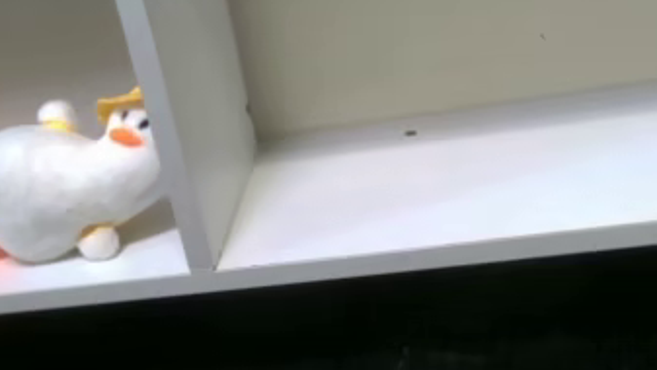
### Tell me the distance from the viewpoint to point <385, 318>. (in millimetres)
402 millimetres

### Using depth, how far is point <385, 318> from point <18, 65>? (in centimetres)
31.8 centimetres

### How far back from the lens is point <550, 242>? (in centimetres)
30.3 centimetres

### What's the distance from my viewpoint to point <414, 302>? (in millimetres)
415 millimetres

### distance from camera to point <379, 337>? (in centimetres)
38.6 centimetres

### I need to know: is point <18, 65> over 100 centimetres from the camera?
no

